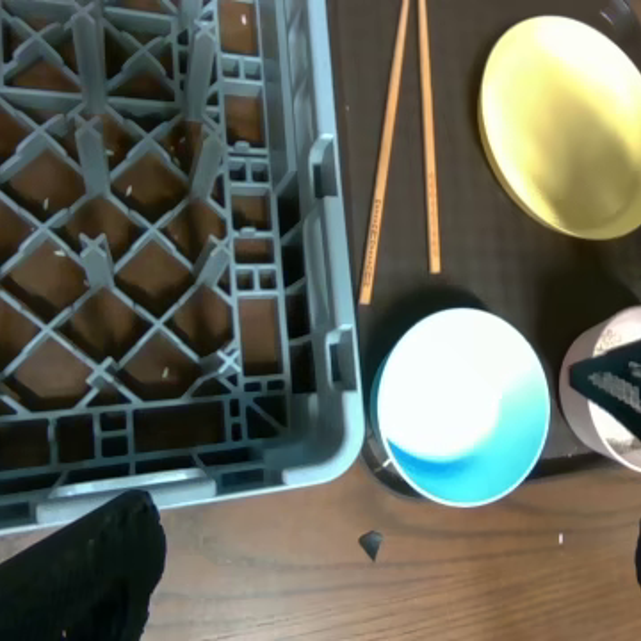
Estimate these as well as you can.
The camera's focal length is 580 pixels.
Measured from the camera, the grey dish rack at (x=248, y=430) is 33.6 centimeters away.
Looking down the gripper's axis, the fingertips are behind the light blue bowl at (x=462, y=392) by 26.6 centimeters.
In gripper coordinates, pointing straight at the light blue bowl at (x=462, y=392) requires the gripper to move down.
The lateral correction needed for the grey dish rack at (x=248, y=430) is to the left.
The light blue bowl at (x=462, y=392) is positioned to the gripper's right.
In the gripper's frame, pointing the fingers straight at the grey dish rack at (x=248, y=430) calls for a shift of 8.4 centimeters to the left and 13.3 centimeters down.
